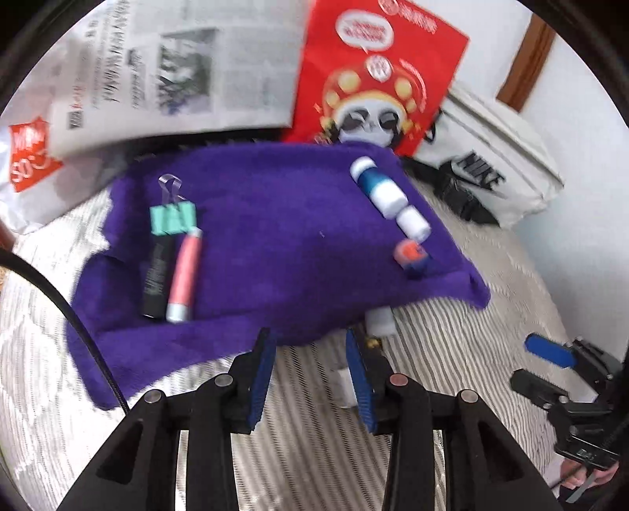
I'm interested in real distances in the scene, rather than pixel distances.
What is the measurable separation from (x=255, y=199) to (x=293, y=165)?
0.231 ft

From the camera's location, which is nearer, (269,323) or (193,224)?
(269,323)

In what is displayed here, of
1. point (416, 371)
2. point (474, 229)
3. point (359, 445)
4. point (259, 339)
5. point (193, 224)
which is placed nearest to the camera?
point (259, 339)

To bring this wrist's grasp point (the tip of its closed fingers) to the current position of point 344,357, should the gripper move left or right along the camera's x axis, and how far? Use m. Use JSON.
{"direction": "right", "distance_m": 0.027}

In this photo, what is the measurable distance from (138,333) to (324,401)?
0.135m

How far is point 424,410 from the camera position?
2.36 inches

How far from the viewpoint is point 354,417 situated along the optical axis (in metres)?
0.152

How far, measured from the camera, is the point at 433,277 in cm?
19.2

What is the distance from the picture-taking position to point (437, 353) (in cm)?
19.4

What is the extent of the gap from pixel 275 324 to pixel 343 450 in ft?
0.347

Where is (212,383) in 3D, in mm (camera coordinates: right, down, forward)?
(-34, 39, 74)

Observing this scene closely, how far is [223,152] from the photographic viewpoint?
0.235 meters

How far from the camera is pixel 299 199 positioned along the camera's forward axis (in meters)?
0.254

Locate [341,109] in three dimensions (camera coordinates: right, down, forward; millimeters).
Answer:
(39, -207, 254)

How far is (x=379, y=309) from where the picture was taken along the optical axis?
17.9 centimetres

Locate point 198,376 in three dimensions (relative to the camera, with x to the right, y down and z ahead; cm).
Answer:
(-7.9, 7.3, 14.7)

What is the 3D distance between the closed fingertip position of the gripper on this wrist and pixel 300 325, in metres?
0.022

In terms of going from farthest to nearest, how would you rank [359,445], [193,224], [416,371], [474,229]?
[474,229] → [193,224] → [416,371] → [359,445]

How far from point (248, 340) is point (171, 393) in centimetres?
7.2

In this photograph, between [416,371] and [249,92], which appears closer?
[416,371]

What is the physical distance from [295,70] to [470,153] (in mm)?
298

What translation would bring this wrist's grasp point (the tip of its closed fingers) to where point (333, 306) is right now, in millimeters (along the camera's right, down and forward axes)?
(16, -13, 27)

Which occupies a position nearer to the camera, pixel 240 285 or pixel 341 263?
pixel 240 285

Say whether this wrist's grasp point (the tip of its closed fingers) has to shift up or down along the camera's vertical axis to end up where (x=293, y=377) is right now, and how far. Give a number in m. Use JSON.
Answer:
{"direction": "down", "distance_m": 0.040}

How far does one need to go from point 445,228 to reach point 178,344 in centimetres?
27.5

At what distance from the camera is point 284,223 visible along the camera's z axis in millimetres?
231

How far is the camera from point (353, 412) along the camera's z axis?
0.154 metres
